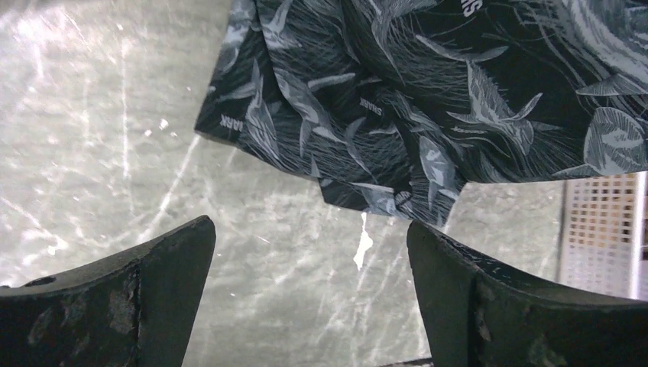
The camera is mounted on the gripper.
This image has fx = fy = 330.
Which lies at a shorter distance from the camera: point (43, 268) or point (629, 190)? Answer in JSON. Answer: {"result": "point (43, 268)"}
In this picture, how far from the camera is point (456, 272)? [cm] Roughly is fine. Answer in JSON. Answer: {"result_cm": 9}
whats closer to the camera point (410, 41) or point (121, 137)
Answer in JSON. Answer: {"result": "point (410, 41)"}
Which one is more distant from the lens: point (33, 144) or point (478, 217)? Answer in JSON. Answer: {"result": "point (478, 217)"}
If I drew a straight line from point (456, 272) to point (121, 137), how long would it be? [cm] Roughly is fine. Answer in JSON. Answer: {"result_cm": 24}
